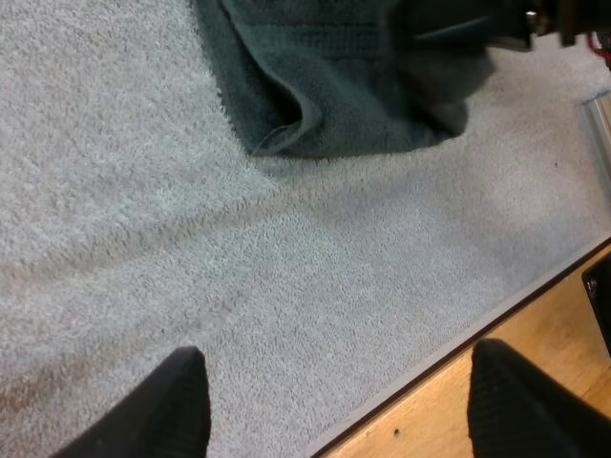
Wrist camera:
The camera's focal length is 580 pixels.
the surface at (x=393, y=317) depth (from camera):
0.367m
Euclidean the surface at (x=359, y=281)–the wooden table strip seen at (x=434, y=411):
0.094m
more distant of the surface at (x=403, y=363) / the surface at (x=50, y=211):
The surface at (x=403, y=363)
